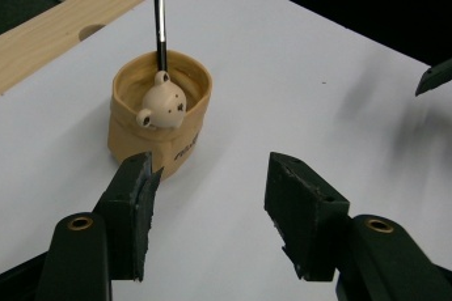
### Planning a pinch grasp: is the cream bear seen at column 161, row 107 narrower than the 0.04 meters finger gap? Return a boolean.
True

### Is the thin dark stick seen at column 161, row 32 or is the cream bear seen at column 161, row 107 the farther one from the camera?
The thin dark stick.

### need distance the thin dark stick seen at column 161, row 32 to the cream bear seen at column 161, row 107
8.1 centimeters.

